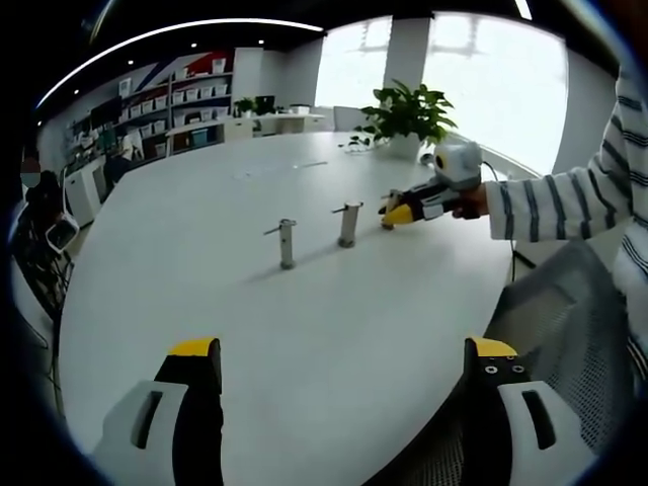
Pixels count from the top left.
Between the spot at column 335, row 198 and the potted plant at column 407, row 110, how much farther out is the latter?
~12.0 inches
Looking at this photo, would you say the spot at column 291, row 250 is nearer to the camera than the spot at column 315, row 320? (Y/N)
N
What distance is the spot at column 352, row 338 from the camera at?
~7.7 inches
what depth is the spot at column 427, row 360 at
~7.1 inches
How far does the camera sit from the spot at column 472, row 361?
~3.1 inches
Straight-line distance, the spot at column 427, row 360 to the potted plant at column 407, row 110?
~35.8 inches
camera to the spot at column 269, row 335 distance pls
~7.3 inches
From the spot at column 291, row 250, how far is the spot at column 472, row 361?
~8.4 inches
